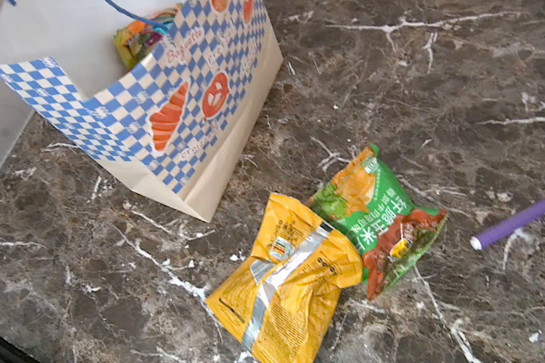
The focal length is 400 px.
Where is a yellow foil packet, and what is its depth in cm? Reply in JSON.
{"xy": [273, 305], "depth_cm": 43.4}
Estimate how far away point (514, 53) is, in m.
0.547
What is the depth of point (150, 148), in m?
0.409
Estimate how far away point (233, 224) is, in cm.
55.9
